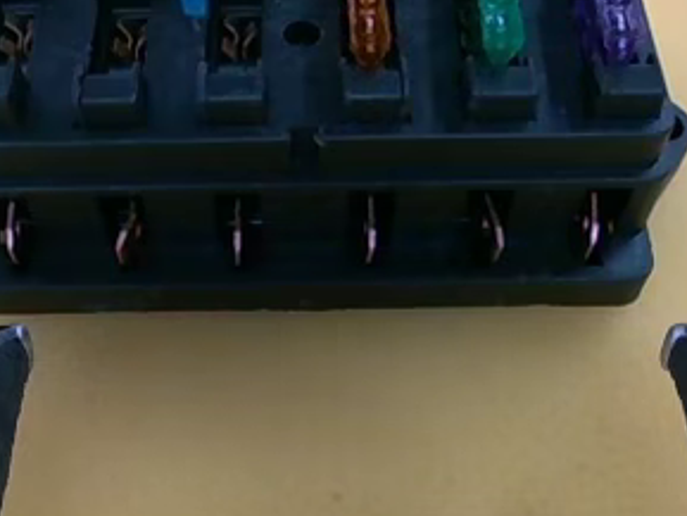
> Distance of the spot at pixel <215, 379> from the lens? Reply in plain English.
The spot at pixel <215, 379> sits about 5.0 inches away.
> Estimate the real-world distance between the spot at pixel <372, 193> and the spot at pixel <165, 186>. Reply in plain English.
It's about 1.0 inches.
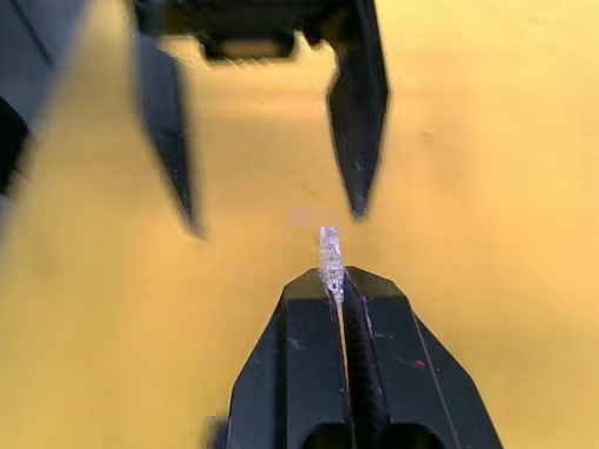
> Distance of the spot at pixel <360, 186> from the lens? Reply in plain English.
The spot at pixel <360, 186> sits about 5.6 inches away.
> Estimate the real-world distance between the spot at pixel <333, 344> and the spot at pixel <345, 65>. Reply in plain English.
It's about 4.5 inches.
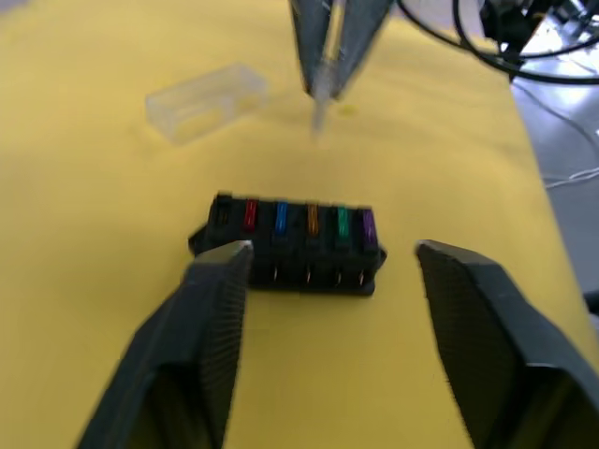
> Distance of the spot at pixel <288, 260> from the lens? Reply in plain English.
The spot at pixel <288, 260> sits about 7.3 inches away.
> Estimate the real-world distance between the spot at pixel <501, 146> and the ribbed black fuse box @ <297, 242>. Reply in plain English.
It's about 9.3 inches.
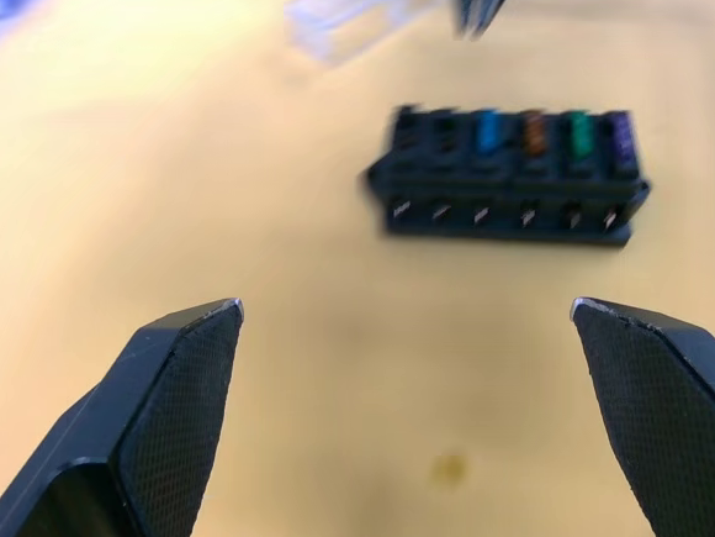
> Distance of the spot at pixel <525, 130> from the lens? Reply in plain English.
The spot at pixel <525, 130> sits about 6.9 inches away.
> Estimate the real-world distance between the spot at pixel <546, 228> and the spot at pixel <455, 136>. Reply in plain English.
It's about 1.9 inches.
